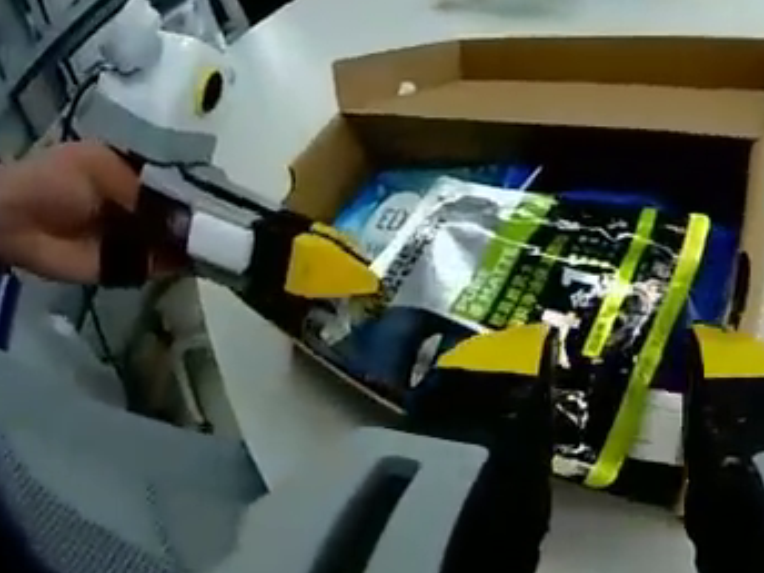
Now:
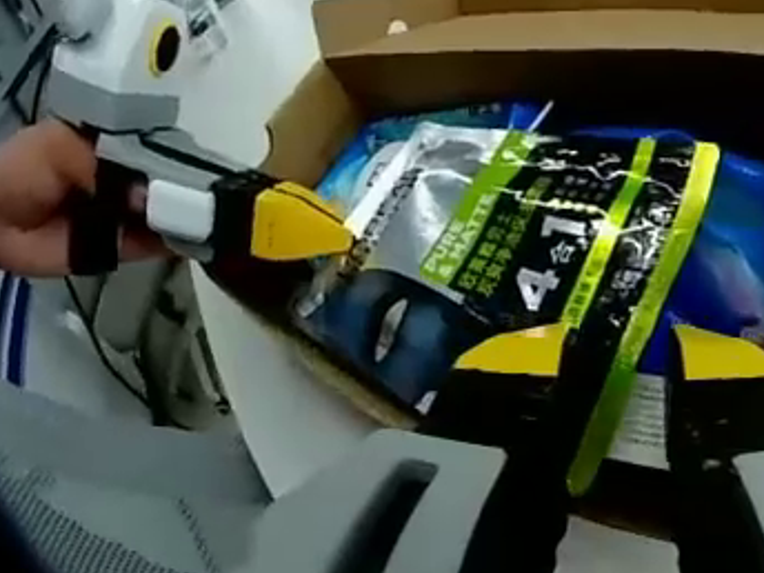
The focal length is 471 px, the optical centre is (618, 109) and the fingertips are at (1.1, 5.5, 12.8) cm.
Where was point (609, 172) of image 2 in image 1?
[617, 234]
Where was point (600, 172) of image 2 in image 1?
[610, 233]
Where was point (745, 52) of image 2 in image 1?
[698, 132]
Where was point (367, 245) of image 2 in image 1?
[392, 284]
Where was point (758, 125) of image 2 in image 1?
[708, 190]
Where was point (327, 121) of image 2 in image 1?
[344, 168]
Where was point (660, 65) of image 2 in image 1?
[630, 140]
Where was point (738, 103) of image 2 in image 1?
[695, 173]
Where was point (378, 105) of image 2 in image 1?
[388, 157]
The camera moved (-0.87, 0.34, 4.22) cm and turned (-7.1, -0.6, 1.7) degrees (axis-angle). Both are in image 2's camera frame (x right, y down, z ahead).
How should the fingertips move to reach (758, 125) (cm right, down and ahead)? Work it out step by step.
In image 1: (708, 190)
Lens distortion: small
Without the rotation = (708, 190) rotated by (7.1, 0.6, -1.7) degrees = (713, 128)
Parallax in x = 713 - 758 = -45 px
Pixels from centre = 713 - 618 = 95 px
Depth = (focal length * move right - pixels from centre * move ahead) / parallax = (471 * (-0.87) - 95 * 4.22) / (-45) = (-409.77 - 400.9) / (-45) = -810.67 / (-45) = 18.0 cm
Right of the camera ≈ 5.5 cm
Down from the camera ≈ 0.6 cm
From the fingertips = (right, down, depth) - fingertips = (5.5, 0.6, 18.0) - (1.1, 5.5, 12.8) = (4.4, -4.9, 5.2) cm
Between the fingers? no
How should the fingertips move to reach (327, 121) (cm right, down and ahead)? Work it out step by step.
In image 1: (344, 168)
Lens distortion: significant, but it mostly cancels in the depth
Without the rotation = (344, 168) rotated by (7.1, 0.6, -1.7) degrees = (354, 117)
Parallax in x = 354 - 327 = 27 px
Pixels from centre = 354 - 618 = -264 px
Depth = (focal length * move right - pixels from centre * move ahead) / parallax = (471 * (-0.87) - (-264) * 4.22) / 27 = (-409.77 - (-1114.08)) / 27 = 704.31 / 27 = 26.1 cm
Right of the camera ≈ -18.7 cm
Down from the camera ≈ 0.7 cm
From the fingertips = (right, down, depth) - fingertips = (-18.7, 0.7, 26.1) - (1.1, 5.5, 12.8) = (-19.8, -4.8, 13.3) cm
Between the fingers? no
